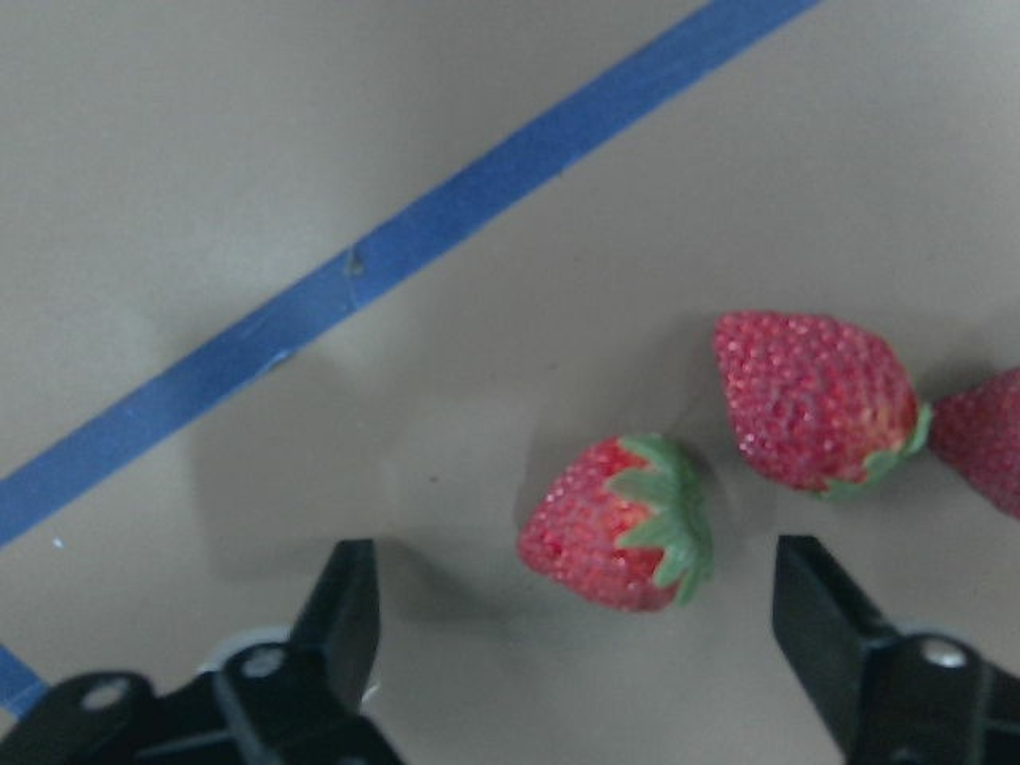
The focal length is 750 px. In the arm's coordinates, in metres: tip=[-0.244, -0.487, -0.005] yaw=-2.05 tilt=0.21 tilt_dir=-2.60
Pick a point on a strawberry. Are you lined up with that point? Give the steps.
Strawberry: at (617, 533)
Spot straight below the gripper: (576, 560)
Gap right in the image ~ 0.000 m
Gap up in the image ~ 0.024 m
Image right, in the arm's axes = (cos(yaw), sin(yaw)) = (cos(-2.05), sin(-2.05)) = (-0.461, -0.887)
Image up, in the arm's axes = (-sin(yaw), cos(yaw)) = (0.887, -0.461)
Move = gap right * image right + gap up * image up = 0.000 * (-0.461, -0.887) + 0.024 * (0.887, -0.461) = (0.021, -0.011) m
Target = tip + move = (-0.244, -0.487) + (0.021, -0.011) = (-0.223, -0.498) m
Length of the move = sqrt(0.021**2 + (-0.011)**2) = 0.024 m
Lined up (within 0.02 m)? 0.024 >= 0.02, so no
